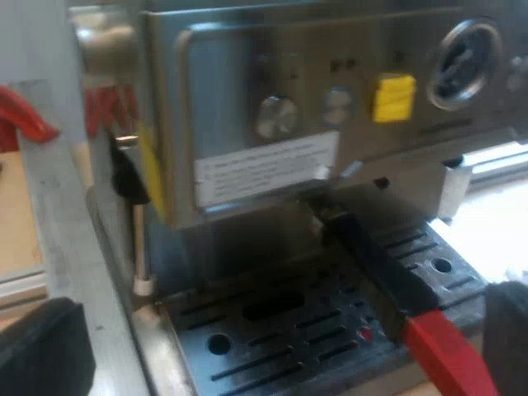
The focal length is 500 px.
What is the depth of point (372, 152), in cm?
24.7
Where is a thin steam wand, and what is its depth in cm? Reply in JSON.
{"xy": [140, 239], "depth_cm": 34.4}
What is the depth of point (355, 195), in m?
0.44
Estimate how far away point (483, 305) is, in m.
0.43
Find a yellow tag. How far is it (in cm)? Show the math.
Location: (393, 97)
Endpoints: (392, 122), (396, 73)
Size in the image = √((396 - 392)² + (122 - 73)²) = 49 px
Physical size ≈ 2.3 cm
Depth = focal length × physical size / size in the image = 500 × 2.3 / 49 = 23.5 cm
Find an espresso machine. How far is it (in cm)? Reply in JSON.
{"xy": [239, 74], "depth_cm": 18.6}
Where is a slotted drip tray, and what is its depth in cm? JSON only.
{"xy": [289, 301], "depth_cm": 40.7}
